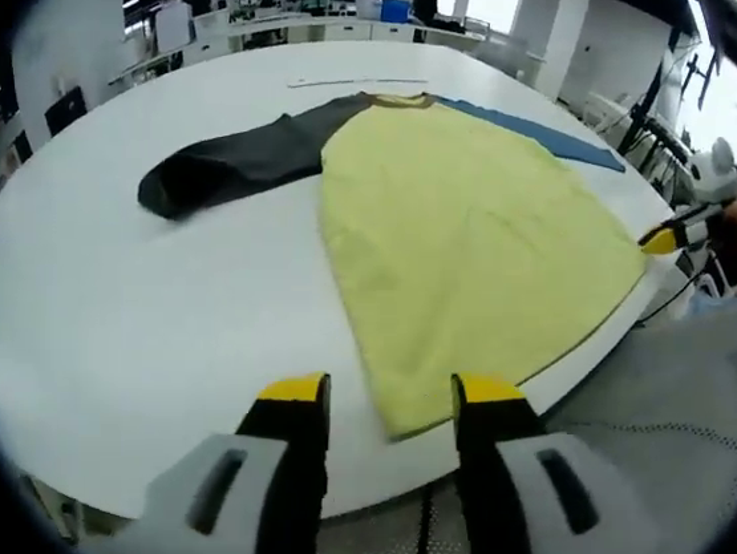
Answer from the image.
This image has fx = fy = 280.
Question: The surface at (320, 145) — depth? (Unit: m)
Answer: 0.291

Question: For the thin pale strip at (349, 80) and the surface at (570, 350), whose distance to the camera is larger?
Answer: thin pale strip at (349, 80)

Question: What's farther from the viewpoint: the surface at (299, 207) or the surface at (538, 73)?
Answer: surface at (538, 73)

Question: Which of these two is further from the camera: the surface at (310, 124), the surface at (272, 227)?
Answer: surface at (310, 124)

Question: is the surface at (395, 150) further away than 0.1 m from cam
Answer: yes

